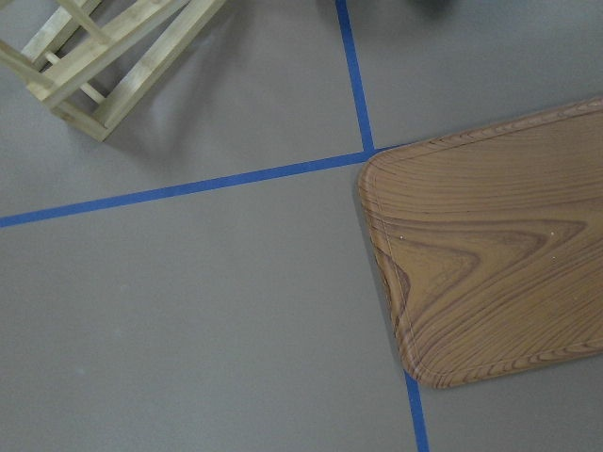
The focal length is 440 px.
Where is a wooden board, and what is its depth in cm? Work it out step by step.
Location: (484, 217)
Edges: (477, 129), (534, 366)
Apparent size = sqrt((534 - 477)^2 + (366 - 129)^2) = 244 px
Actual size ≈ 21.3 cm
Depth = focal length * actual size / apparent size = 440 * 21.3 / 244 = 38.4 cm
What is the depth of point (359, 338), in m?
0.399
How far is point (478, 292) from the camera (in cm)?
38.3
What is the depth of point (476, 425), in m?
0.384
